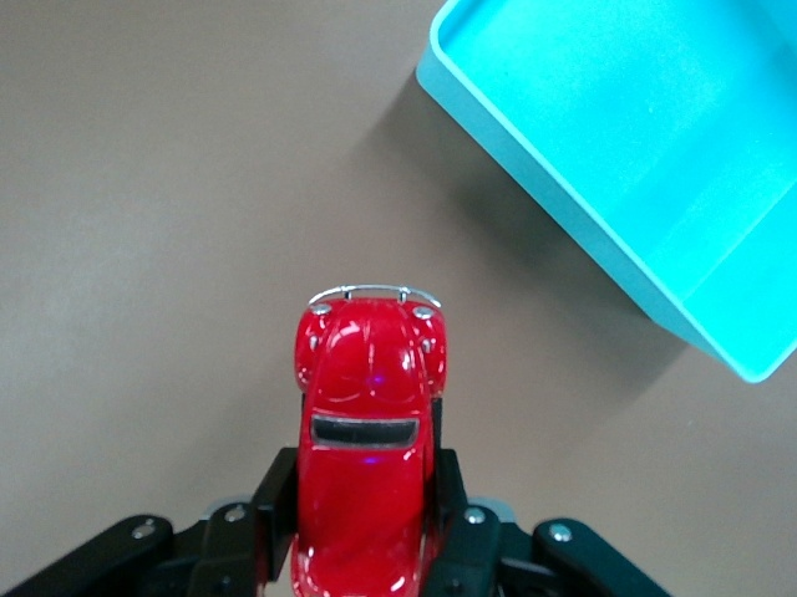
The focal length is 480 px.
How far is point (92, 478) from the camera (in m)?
0.38
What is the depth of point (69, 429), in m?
0.36
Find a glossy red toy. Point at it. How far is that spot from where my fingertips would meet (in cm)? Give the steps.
Where the fingertips would meet: pixel (369, 475), depth ≈ 16.4 cm
Glossy red toy: pixel (365, 435), depth ≈ 12.6 cm
Ahead = object depth - fingertip depth = 12.6 - 16.4 = -3.8 cm
Right of the fingertips ≈ 0.1 cm
Down from the fingertips ≈ -2.4 cm
Distance = √(ahead² + right² + down²) = √((-3.8)² + 0.1² + (-2.4)²) = 4.5 cm
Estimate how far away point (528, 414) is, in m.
0.43
